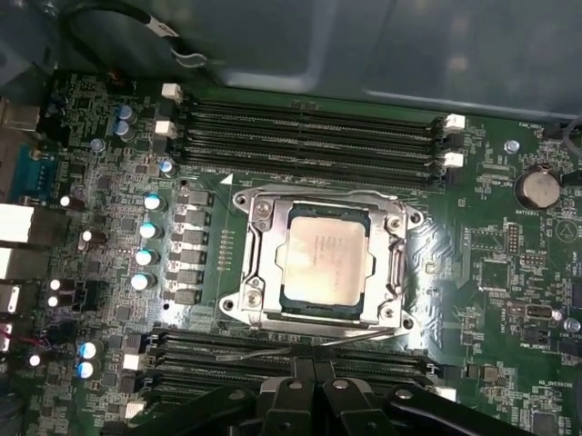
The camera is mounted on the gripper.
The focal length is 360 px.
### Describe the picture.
A black gripper reaches over a green circuit board with a silver processor in a metal socket, long dark slots above and below it, and a round coin battery at the right.

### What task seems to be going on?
Working on computer hardware

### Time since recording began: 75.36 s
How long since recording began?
It has been 75.36 s since recording began.

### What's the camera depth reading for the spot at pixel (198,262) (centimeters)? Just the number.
18.6

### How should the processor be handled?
Hold it gently by its edges and avoid touching the contacts underneath.

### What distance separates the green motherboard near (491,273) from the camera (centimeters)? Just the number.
19.6

